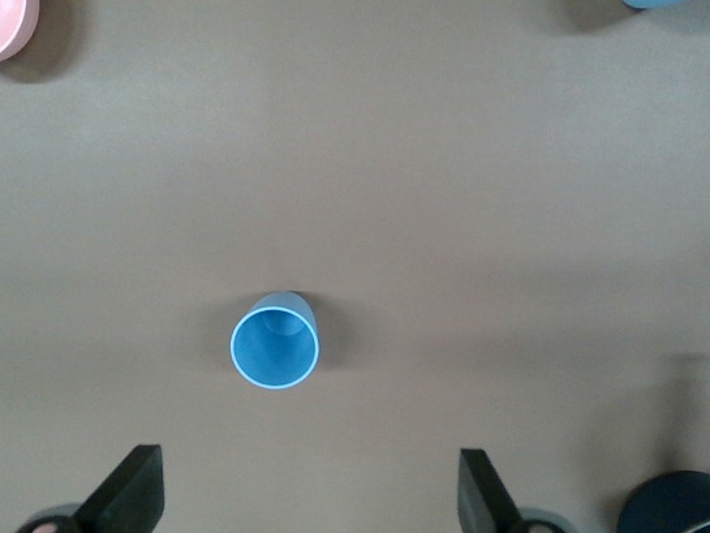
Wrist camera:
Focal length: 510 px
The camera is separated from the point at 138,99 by 19.9 inches.
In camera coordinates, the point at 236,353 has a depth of 17.6 inches.
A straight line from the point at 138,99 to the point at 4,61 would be 5.4 inches long.
